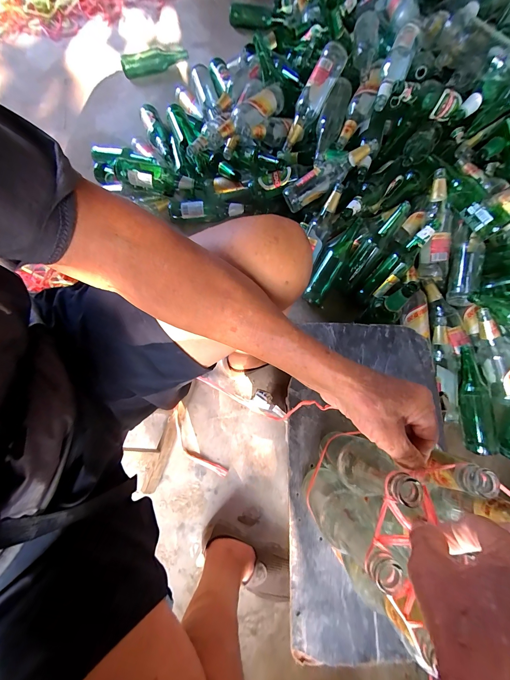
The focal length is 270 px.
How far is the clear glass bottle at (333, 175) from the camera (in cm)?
74.9
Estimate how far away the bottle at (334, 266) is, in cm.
77.2
